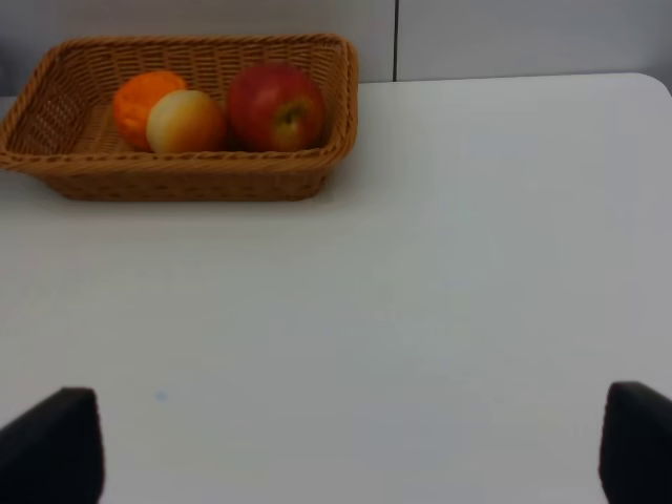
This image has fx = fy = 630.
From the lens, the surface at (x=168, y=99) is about 20.7 inches away.
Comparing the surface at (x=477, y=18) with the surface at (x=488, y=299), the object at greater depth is the surface at (x=477, y=18).
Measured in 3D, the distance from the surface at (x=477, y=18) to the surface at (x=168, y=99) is 12.5 inches.
